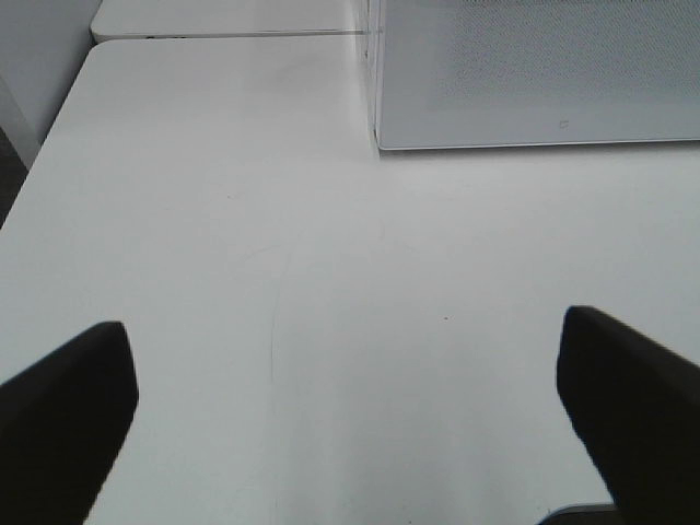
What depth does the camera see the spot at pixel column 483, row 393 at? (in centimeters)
Approx. 38.2 cm.
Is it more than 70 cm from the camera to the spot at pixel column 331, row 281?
No.
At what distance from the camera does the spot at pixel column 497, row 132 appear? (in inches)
Approx. 20.7 in.
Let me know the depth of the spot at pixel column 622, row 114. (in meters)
Approx. 0.517 m.
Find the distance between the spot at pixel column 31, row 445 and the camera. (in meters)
Approx. 0.084 m.
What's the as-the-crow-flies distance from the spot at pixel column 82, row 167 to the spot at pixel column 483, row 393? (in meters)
Approx. 0.433 m.
